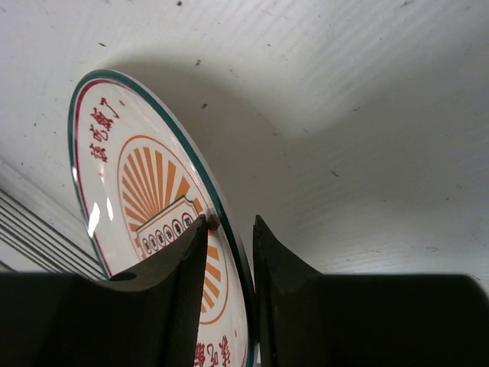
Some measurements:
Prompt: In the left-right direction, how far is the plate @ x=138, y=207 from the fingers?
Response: Looks like 2.6 in left.

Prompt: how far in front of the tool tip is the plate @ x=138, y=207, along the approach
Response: 1.4 in ahead.

